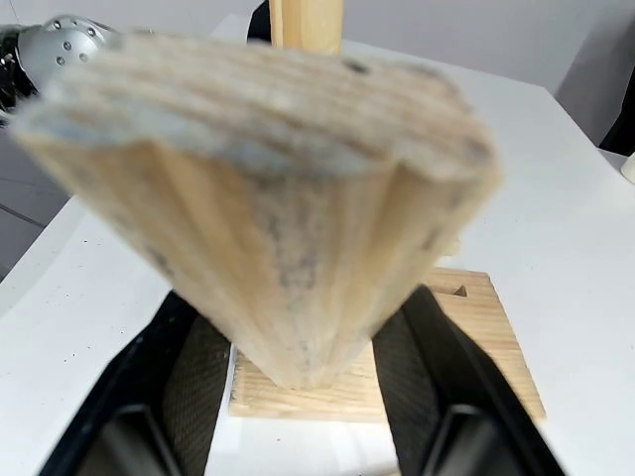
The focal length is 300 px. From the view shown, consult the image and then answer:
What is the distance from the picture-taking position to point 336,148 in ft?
0.163

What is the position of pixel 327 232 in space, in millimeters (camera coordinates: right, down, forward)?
(3, -4, 54)

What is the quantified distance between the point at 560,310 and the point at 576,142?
442mm

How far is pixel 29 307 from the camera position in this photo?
23.3 cm

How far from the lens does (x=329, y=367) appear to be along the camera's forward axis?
9.0 centimetres

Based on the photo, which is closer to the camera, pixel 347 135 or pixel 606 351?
pixel 347 135

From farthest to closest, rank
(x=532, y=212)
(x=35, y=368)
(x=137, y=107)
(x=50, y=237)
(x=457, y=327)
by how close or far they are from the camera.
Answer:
(x=532, y=212) > (x=50, y=237) > (x=35, y=368) > (x=457, y=327) > (x=137, y=107)

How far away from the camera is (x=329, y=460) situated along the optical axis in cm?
19.1

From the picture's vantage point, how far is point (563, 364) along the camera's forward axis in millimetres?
273

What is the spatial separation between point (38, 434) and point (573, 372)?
1.371ft

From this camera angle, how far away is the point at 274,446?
7.66 inches

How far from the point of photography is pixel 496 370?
62 mm

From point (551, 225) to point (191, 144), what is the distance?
485 millimetres

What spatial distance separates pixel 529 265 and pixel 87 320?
43.7cm

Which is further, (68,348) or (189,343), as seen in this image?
(68,348)

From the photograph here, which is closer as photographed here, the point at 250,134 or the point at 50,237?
the point at 250,134

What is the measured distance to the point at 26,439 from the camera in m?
0.183

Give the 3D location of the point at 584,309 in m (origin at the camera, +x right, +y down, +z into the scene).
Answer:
(0.291, 0.057, 0.317)

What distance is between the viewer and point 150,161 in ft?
0.152

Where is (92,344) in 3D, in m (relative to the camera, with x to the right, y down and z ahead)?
(-0.160, 0.066, 0.224)

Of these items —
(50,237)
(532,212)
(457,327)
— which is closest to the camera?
(457,327)

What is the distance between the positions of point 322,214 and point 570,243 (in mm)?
462
